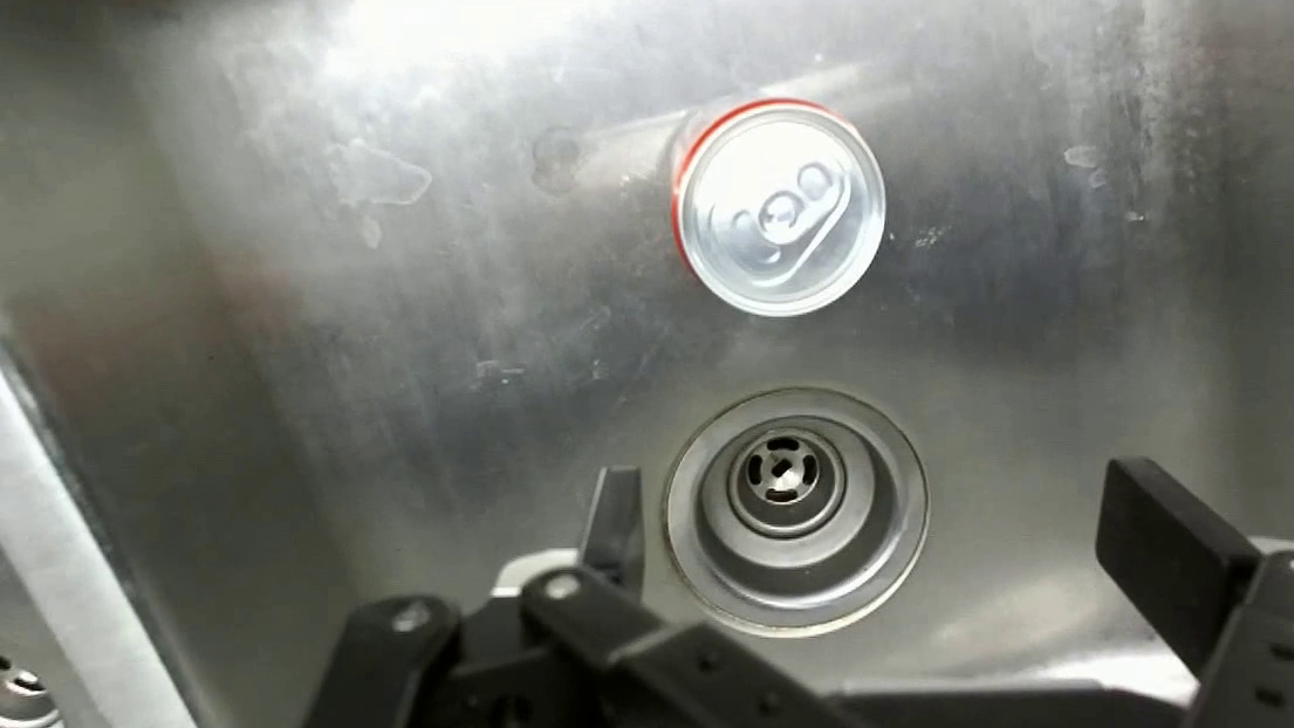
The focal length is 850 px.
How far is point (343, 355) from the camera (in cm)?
32.8
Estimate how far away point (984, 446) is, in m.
0.37
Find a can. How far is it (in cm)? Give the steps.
Location: (778, 182)
Edges: (778, 98), (778, 316)
Apparent size = 316 - 98 = 218 px
Physical size: about 5.6 cm
Depth = focal length * physical size / apparent size = 850 * 5.6 / 218 = 21.8 cm
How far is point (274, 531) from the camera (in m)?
0.29
